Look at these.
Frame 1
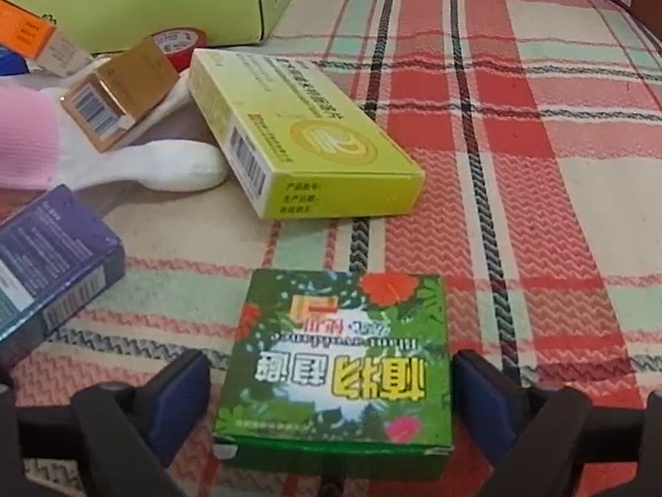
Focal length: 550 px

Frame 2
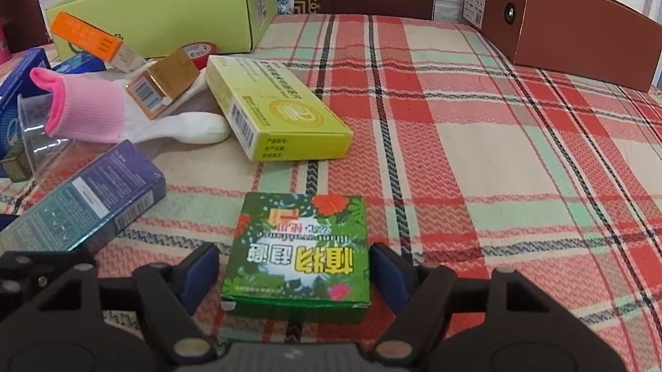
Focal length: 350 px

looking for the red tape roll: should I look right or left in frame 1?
left
